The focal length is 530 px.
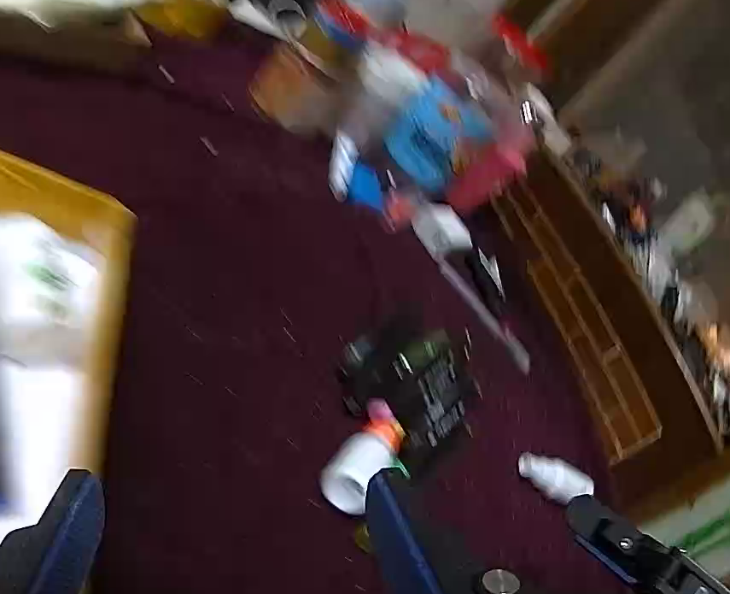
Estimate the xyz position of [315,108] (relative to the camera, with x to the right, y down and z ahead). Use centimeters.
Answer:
(-4.1, -18.0, 48.3)

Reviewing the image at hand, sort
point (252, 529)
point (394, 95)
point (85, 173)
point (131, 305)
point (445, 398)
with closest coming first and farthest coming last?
point (252, 529)
point (131, 305)
point (85, 173)
point (445, 398)
point (394, 95)

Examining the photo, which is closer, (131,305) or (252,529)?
(252,529)

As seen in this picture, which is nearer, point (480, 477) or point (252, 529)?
point (252, 529)

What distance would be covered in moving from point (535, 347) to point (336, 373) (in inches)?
12.68

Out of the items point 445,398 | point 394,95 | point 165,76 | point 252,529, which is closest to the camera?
point 252,529

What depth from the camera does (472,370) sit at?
451 millimetres

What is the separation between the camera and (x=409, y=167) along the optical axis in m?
0.57

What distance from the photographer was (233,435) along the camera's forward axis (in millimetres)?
243

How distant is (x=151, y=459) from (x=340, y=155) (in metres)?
0.38

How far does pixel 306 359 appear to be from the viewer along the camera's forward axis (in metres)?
0.31

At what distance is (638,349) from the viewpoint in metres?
1.02

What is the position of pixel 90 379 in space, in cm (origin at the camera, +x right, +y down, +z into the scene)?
(-10.8, 3.2, 18.6)

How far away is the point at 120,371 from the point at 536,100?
0.56 m

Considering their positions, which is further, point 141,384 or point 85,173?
point 85,173

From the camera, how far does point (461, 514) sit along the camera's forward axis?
32.8cm

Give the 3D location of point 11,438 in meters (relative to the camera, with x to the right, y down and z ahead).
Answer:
(-0.132, 0.053, 0.161)

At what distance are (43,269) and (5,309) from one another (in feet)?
0.08

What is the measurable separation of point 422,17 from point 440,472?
1.82 meters

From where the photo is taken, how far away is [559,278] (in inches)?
46.79

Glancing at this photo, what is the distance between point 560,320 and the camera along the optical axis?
1.17m

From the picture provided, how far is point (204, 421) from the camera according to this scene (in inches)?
9.29

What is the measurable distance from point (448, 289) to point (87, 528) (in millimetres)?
452
